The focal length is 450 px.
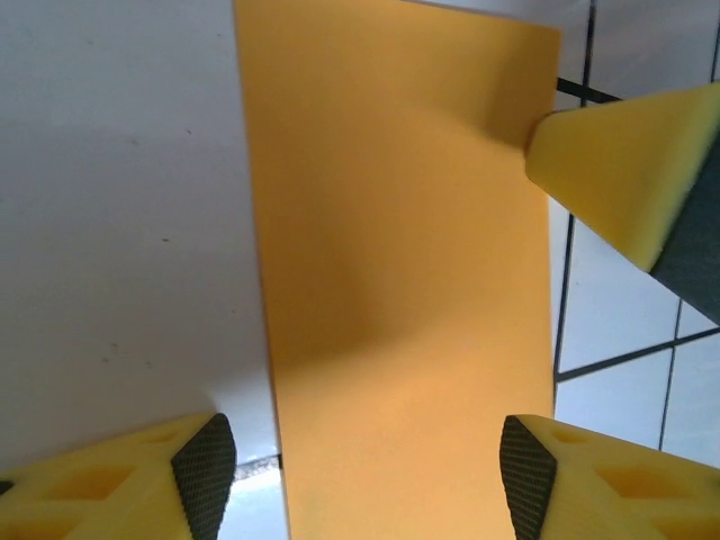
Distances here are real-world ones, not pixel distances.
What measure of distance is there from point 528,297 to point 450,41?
8.1cm

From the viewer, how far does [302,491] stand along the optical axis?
0.107 metres

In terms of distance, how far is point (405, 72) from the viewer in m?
0.107

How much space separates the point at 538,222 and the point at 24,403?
0.454ft

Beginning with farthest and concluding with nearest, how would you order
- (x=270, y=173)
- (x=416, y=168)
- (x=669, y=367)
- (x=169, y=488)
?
(x=669, y=367) > (x=416, y=168) > (x=270, y=173) > (x=169, y=488)

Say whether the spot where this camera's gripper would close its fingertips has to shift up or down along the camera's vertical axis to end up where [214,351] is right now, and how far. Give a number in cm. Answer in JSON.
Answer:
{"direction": "up", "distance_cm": 1.8}

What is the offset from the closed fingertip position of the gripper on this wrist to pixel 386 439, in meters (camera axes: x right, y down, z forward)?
(0.006, 0.011, 0.026)

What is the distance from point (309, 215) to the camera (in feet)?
0.322

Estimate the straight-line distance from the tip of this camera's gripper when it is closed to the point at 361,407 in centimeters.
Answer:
2.0

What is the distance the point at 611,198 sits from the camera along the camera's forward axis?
0.290 feet

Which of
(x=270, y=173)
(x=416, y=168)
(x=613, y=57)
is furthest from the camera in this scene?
(x=613, y=57)

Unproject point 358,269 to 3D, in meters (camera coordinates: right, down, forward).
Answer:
(0.000, -0.001, 0.107)

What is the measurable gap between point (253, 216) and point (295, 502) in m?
0.069

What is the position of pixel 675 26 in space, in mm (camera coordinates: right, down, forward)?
(125, -97, 173)

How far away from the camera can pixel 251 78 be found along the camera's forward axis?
8.7 cm

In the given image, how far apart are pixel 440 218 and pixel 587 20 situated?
0.290ft

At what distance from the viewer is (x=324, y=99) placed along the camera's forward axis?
0.096 m

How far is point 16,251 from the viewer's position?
70 millimetres

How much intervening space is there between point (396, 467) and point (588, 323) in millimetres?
96

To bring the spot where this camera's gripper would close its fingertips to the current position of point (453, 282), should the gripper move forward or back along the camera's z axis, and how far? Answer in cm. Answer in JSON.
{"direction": "forward", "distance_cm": 3.2}

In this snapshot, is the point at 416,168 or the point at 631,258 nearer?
the point at 631,258

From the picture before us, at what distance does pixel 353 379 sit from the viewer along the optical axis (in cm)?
11.1

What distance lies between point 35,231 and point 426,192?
0.275ft

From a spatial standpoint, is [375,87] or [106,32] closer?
[106,32]

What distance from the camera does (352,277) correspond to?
0.107 metres

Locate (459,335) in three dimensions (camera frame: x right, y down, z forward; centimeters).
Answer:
(3.0, 1.8, 13.0)

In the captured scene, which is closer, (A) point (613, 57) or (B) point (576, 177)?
(B) point (576, 177)
